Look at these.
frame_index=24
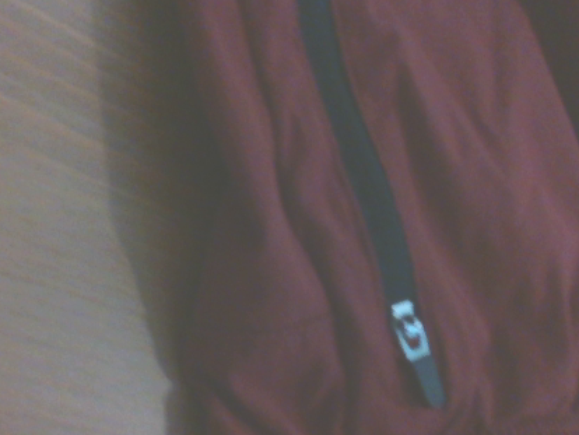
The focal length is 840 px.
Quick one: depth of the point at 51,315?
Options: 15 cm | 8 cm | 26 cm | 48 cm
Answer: 15 cm
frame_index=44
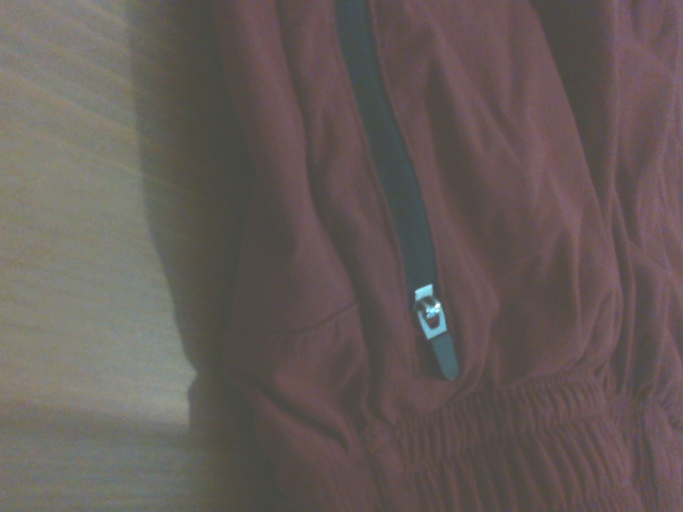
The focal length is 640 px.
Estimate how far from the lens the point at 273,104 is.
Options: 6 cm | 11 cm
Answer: 11 cm
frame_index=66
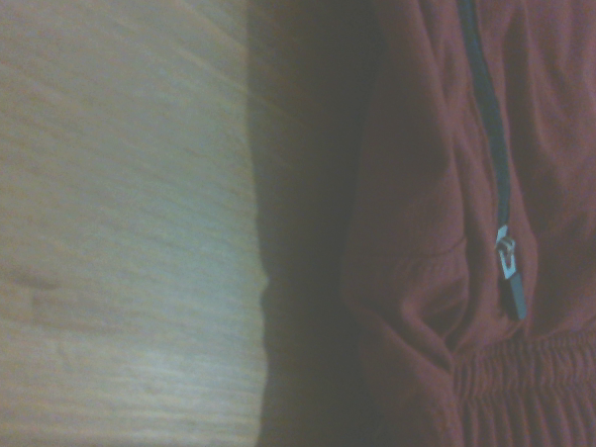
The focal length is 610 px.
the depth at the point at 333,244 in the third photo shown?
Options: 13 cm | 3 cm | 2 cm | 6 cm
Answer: 13 cm
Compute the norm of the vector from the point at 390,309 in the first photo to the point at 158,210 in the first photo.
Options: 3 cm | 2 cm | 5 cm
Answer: 5 cm
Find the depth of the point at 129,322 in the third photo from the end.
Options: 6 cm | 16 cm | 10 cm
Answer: 16 cm
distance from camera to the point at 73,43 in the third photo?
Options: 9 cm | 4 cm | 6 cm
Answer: 9 cm
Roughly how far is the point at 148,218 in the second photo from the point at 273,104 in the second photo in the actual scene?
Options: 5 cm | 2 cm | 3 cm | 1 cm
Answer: 3 cm
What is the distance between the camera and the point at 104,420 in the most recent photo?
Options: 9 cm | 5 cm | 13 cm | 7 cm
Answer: 9 cm
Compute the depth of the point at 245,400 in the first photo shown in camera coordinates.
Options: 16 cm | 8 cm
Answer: 16 cm
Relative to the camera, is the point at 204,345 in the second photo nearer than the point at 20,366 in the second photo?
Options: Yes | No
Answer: No
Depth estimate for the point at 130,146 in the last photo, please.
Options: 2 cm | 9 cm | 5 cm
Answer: 9 cm
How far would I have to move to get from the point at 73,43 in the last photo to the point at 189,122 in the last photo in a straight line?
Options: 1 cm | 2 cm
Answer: 2 cm
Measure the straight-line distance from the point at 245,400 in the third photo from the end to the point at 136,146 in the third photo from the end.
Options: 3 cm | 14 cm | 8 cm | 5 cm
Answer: 5 cm
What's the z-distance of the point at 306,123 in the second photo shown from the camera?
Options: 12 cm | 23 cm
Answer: 12 cm
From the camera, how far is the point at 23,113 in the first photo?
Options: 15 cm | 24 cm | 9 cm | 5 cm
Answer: 15 cm
